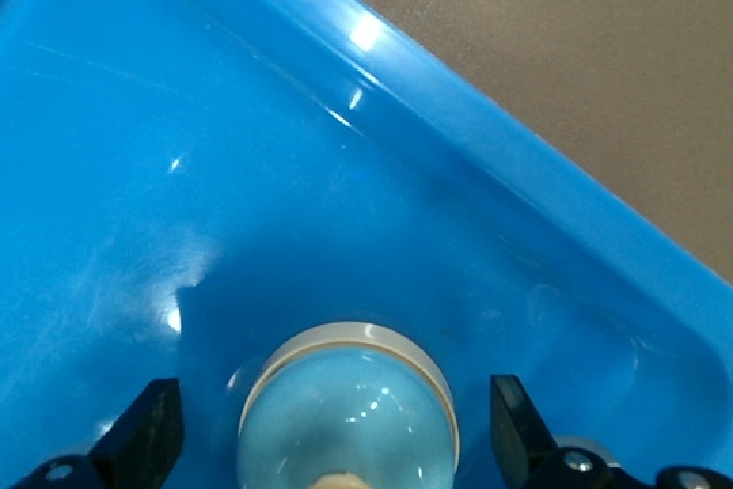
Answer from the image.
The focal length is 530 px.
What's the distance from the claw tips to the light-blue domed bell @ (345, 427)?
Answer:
3.3 cm, roughly.
